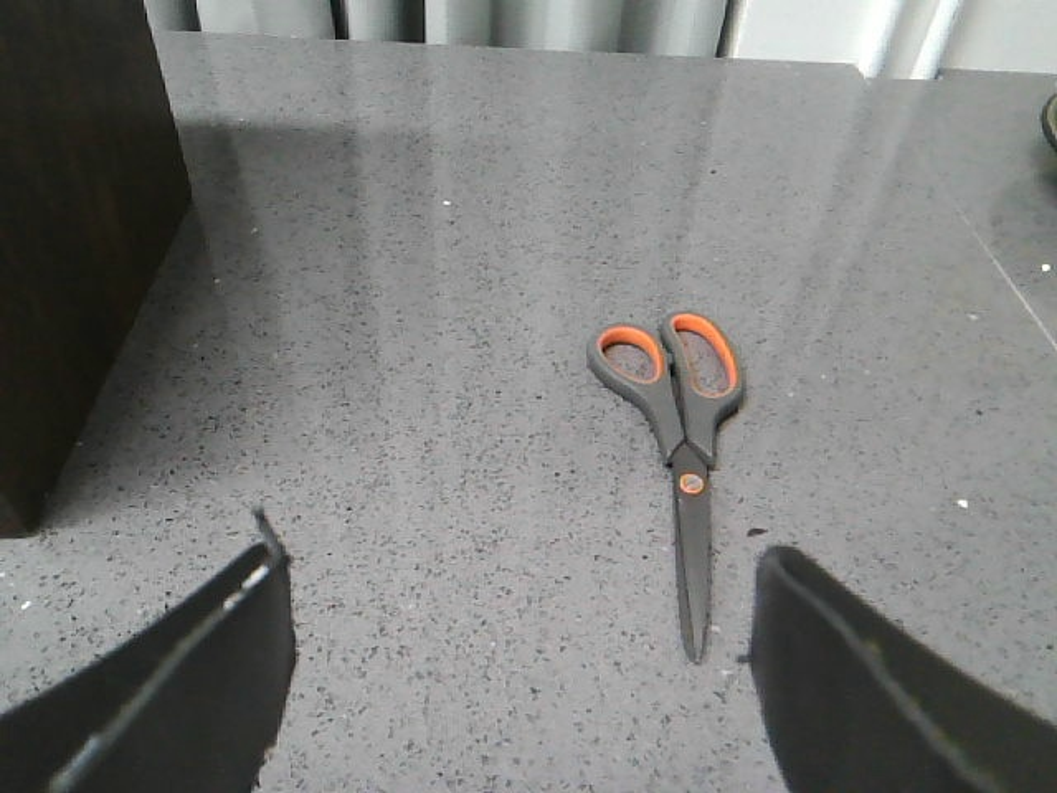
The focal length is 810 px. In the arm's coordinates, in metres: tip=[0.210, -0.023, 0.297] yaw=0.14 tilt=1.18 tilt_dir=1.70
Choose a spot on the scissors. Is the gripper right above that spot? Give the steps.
Scissors: at (684, 412)
Going straight down, the gripper lands: below the image
Gap right in the image ≈ 0.075 m
Gap up in the image ≈ 0.203 m
Image right, in the arm's axes = (cos(yaw), sin(yaw)) = (cos(0.14), sin(0.14)) = (0.990, 0.140)
Image up, in the arm's axes = (-sin(yaw), cos(yaw)) = (-0.140, 0.990)
Move = gap right × image right + gap up × image up = 0.075 × (0.990, 0.140) + 0.203 × (-0.140, 0.990) = (0.046, 0.211) m
Goal = tip + move = (0.210, -0.023) + (0.046, 0.211) = (0.256, 0.188) m
Length of the move = √(0.046² + 0.211²) = 0.216 m
Lined up (within 0.02 m)? 0.216 ≥ 0.02, so no
